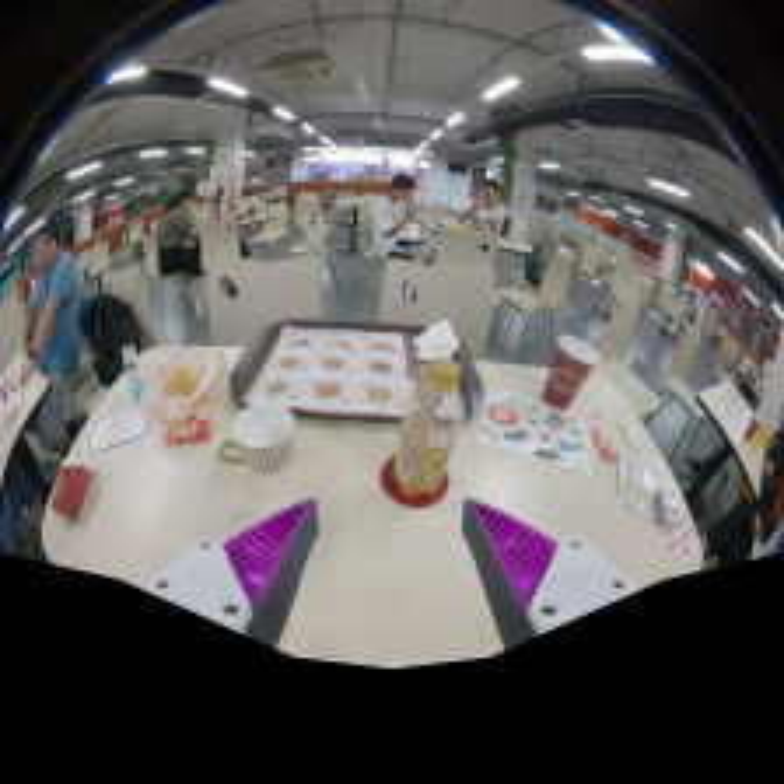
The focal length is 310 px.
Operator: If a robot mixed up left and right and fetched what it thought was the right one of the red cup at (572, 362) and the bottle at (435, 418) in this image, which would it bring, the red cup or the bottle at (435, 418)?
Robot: The bottle.
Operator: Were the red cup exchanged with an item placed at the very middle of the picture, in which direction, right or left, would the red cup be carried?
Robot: Left.
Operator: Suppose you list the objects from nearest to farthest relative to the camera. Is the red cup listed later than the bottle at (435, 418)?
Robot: Yes.
